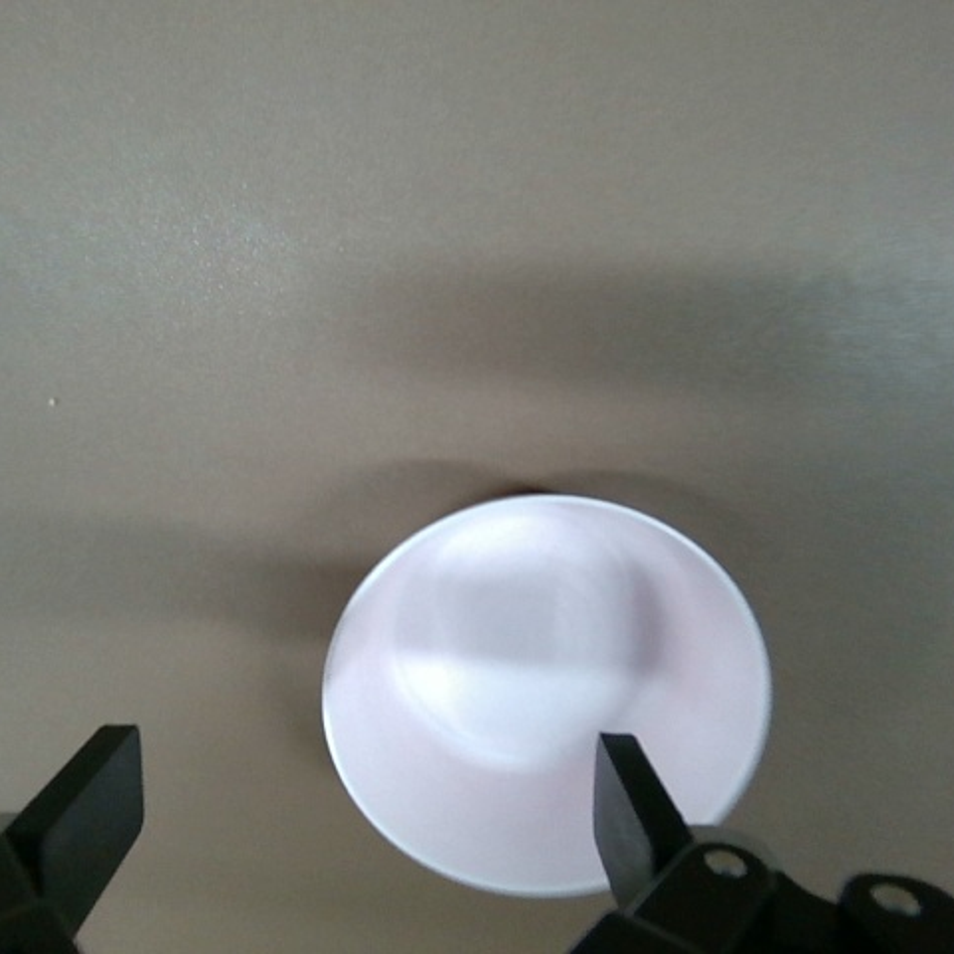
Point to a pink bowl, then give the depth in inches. [545, 686], 9.8 inches
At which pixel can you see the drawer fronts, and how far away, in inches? This photo doesn't show any drawer fronts.
